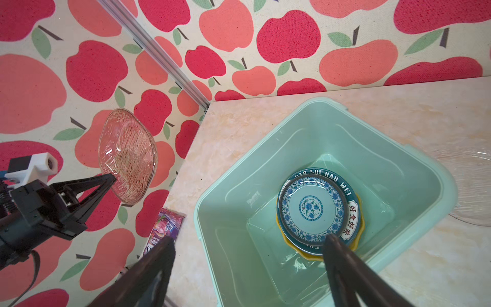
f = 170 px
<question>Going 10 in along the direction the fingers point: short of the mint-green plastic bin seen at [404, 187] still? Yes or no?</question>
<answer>no</answer>
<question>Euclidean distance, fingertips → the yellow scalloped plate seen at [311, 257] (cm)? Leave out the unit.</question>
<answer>35.1</answer>
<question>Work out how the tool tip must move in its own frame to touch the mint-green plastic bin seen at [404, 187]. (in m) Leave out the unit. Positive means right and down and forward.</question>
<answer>(+0.259, +0.095, +0.158)</answer>
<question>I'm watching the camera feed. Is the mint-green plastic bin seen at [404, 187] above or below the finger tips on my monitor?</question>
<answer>above</answer>
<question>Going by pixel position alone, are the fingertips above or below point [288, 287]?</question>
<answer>above</answer>
